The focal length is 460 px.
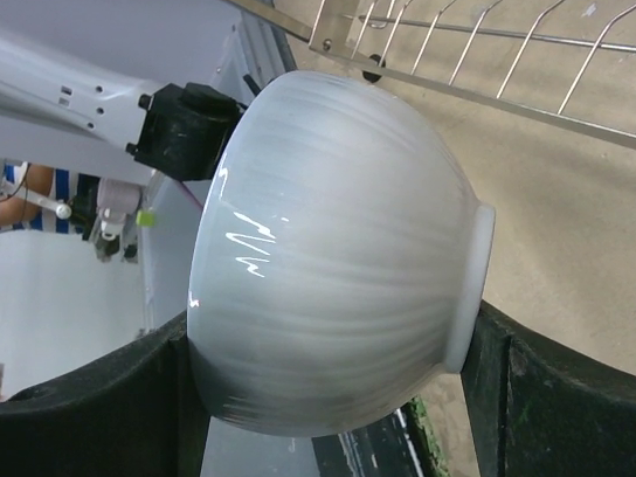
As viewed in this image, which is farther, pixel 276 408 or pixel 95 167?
pixel 95 167

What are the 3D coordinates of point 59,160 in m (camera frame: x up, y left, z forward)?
(0.172, 0.573, 1.045)

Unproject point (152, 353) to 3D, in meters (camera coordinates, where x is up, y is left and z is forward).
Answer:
(-0.024, 0.034, 0.097)

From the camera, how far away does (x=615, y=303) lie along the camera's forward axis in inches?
8.68

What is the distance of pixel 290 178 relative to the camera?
0.342ft

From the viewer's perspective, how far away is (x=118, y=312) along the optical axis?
266.4 cm

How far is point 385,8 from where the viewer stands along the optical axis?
1.366 feet

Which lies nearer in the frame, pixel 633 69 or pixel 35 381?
pixel 633 69

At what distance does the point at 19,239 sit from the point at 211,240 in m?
3.03

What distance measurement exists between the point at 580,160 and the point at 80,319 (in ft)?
9.16

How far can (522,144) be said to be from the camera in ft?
0.91

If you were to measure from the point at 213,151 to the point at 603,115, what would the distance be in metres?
0.33

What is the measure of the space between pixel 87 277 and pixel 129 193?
1.72 meters

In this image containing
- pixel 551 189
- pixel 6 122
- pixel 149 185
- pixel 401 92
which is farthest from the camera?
pixel 149 185

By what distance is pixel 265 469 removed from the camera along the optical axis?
45.6 centimetres

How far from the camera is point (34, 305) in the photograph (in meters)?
2.52

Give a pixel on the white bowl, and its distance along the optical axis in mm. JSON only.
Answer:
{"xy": [334, 244], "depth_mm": 102}

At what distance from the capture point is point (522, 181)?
0.28 m
